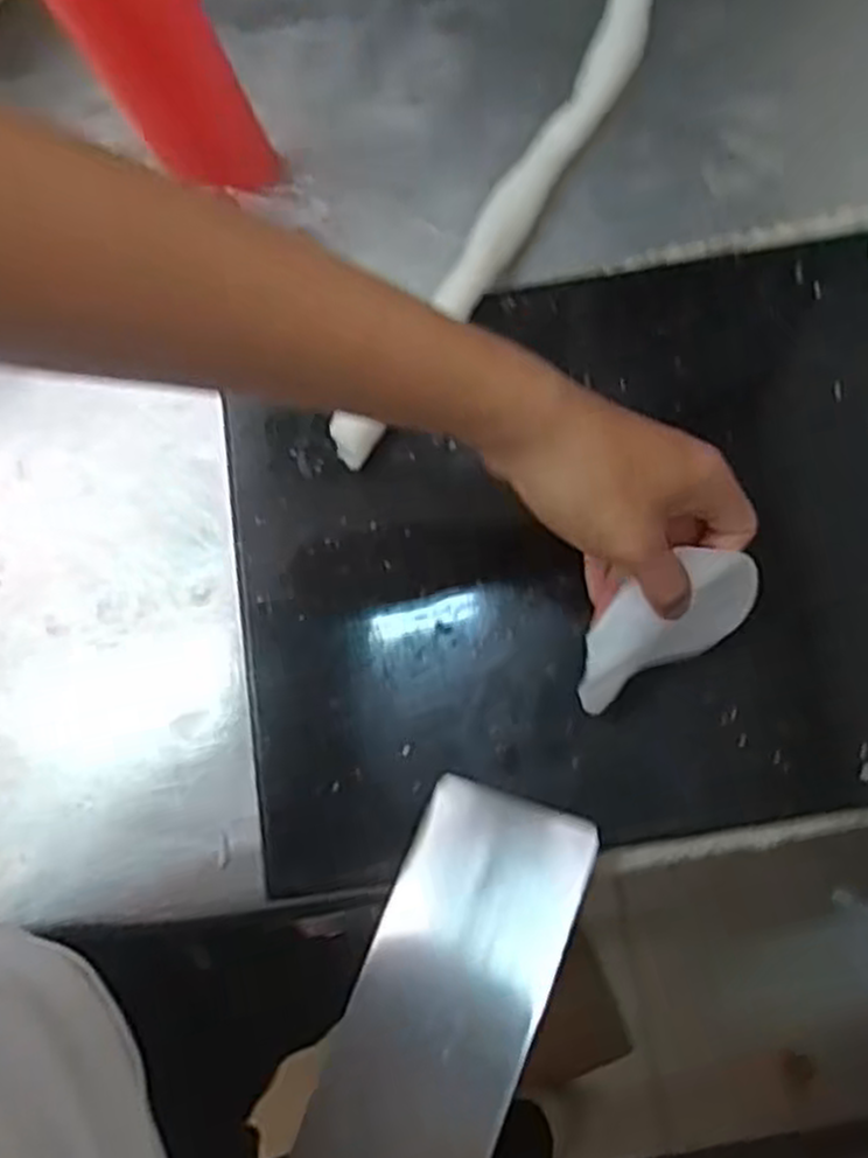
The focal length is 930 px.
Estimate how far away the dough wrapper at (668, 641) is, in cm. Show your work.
Edge pixels: (578, 688), (756, 565)
Physical size ~ 10.4 cm
Size in pixels = sqrt((756 - 578)**2 + (688 - 565)**2) = 216 px
Depth = focal length * physical size / size in pixels = 930 * 10.4 / 216 = 44.8 cm
